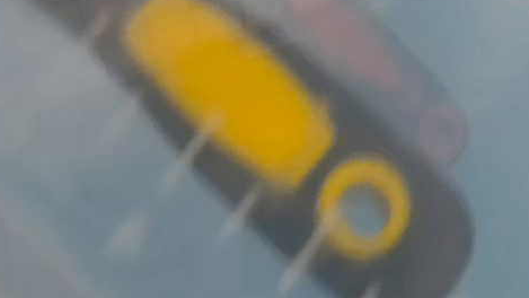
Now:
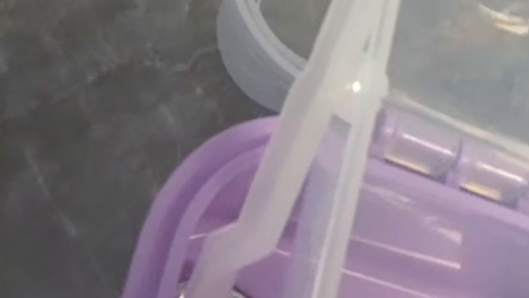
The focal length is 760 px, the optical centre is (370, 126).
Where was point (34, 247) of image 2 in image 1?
out of view
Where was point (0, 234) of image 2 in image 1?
out of view
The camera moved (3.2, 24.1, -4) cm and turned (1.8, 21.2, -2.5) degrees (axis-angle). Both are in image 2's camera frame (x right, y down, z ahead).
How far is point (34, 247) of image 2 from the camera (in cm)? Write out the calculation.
Match in image 1: out of view, so can't triangulate
Depth ≈ 16.8 cm
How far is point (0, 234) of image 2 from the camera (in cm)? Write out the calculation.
Match in image 1: out of view, so can't triangulate
Depth ≈ 16.6 cm
